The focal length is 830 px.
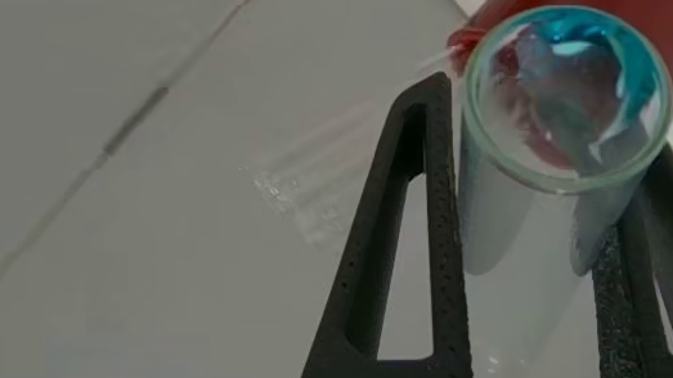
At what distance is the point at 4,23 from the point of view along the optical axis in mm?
418

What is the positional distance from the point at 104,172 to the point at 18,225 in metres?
0.05

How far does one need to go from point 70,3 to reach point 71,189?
94mm

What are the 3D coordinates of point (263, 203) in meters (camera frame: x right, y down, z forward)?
(-0.039, 0.008, 0.480)

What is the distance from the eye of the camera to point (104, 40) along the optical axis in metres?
0.43

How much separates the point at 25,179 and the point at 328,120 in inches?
6.33

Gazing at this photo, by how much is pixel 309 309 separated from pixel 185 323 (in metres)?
0.07

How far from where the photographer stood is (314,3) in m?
0.47

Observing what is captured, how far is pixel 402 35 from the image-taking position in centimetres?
49.2

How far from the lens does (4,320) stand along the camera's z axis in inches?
17.40

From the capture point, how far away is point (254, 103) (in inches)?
18.44

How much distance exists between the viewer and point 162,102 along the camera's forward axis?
17.73 inches

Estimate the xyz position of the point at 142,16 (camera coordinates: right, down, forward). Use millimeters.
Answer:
(-98, -90, 439)

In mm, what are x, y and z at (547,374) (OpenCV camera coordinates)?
(149, 130, 577)

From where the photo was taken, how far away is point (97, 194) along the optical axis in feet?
1.47

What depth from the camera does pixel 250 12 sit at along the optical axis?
45.8 centimetres
